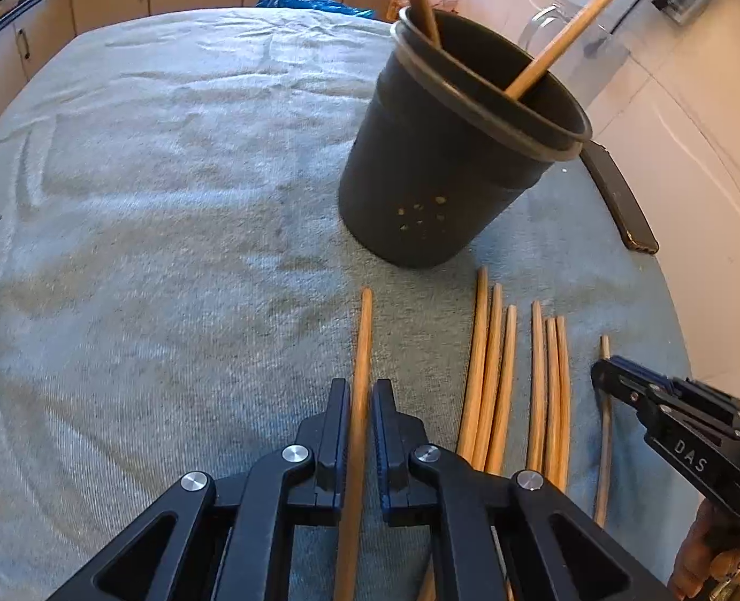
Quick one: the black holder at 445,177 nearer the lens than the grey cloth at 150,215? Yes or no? yes
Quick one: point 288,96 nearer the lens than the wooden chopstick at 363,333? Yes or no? no
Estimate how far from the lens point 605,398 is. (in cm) 16.7cm
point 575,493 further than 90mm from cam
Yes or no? yes
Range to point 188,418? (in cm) 10.5cm
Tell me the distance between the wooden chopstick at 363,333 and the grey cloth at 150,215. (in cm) 11.9cm
